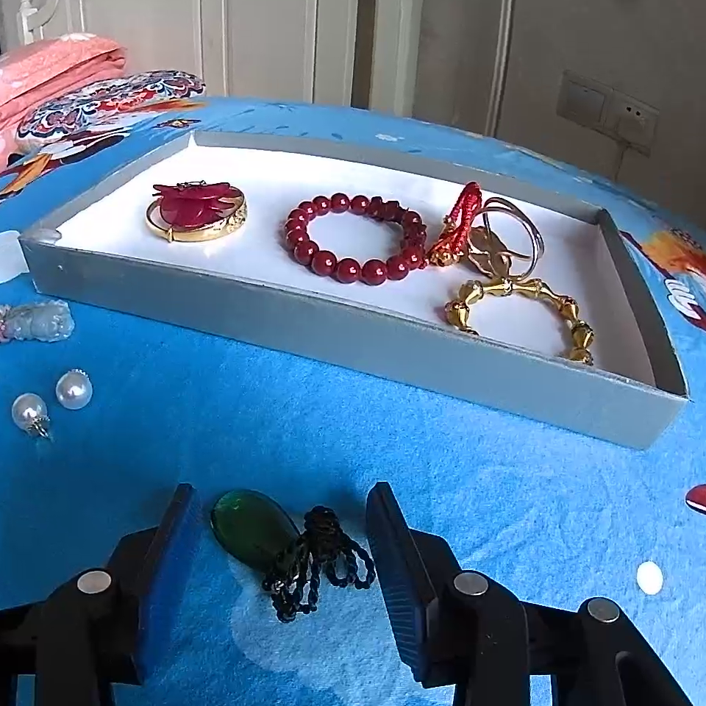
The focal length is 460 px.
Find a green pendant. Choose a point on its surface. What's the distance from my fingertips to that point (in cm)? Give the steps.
Where the fingertips would meet: pixel (289, 512), depth ≈ 12.9 cm
Green pendant: pixel (251, 526), depth ≈ 12.1 cm
Forward = object depth - fingertip depth = 12.1 - 12.9 = -0.8 cm
Right of the fingertips ≈ -1.0 cm
Down from the fingertips ≈ 0.2 cm
Distance = √(forward² + right² + down²) = √((-0.8)² + (-1.0)² + 0.2²) = 1.3 cm
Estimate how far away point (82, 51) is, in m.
0.864
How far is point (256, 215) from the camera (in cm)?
24.7
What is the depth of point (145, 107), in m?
0.473
